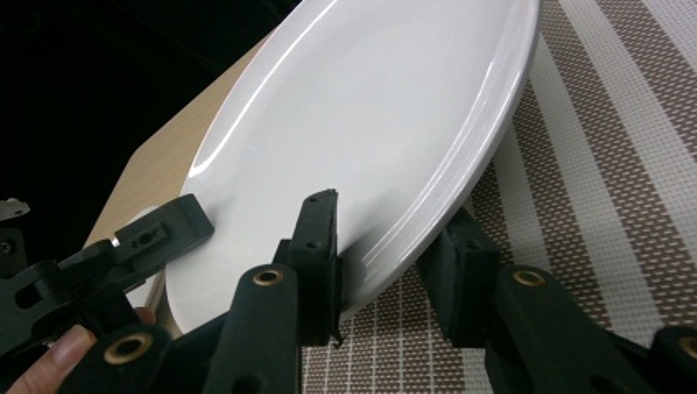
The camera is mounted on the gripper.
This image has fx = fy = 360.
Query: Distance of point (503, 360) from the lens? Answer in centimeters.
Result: ~6.7 cm
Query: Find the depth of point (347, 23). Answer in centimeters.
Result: ~20.2 cm
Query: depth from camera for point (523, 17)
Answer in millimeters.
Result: ~79 mm
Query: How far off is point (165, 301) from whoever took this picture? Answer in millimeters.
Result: ~294 mm
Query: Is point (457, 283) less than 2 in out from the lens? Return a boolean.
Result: false
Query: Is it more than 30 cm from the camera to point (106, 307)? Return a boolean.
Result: false
